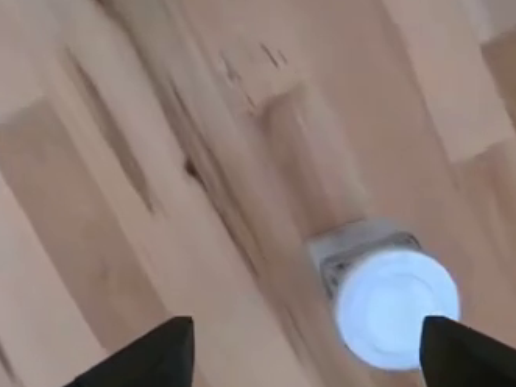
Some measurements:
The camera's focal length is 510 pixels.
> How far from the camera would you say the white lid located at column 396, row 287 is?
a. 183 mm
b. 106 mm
a.
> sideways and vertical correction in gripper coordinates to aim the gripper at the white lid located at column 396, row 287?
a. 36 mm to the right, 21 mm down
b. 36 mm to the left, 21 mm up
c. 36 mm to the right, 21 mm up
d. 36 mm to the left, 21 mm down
a.
